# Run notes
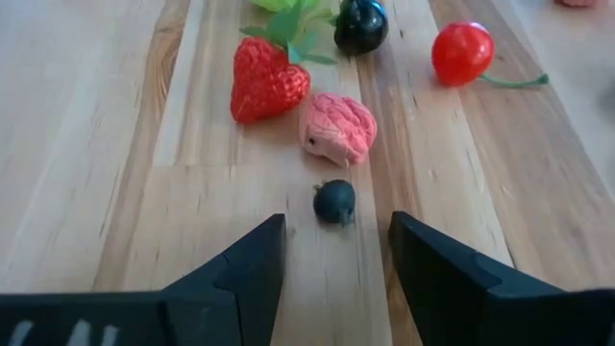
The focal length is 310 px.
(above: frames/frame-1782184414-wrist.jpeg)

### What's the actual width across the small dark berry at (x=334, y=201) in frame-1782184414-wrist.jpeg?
I'd estimate 1.4 centimeters.

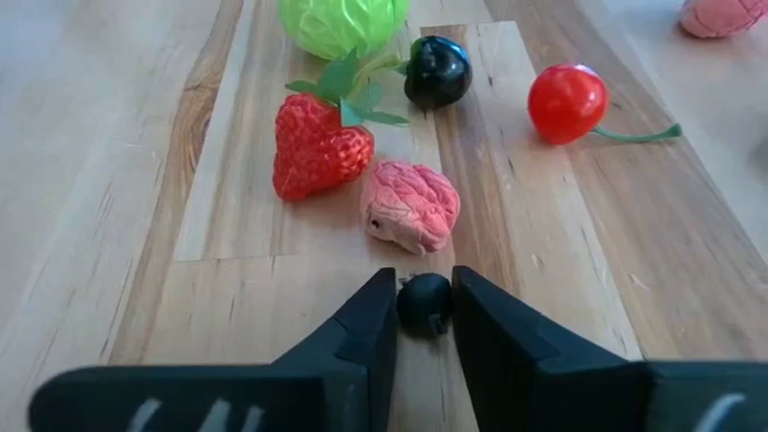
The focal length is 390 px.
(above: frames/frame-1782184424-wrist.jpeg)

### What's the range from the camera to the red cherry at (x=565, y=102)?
Somewhere near 12.4 centimeters.

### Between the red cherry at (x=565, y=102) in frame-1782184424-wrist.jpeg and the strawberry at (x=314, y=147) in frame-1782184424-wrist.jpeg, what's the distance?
Estimated: 8.0 centimeters.

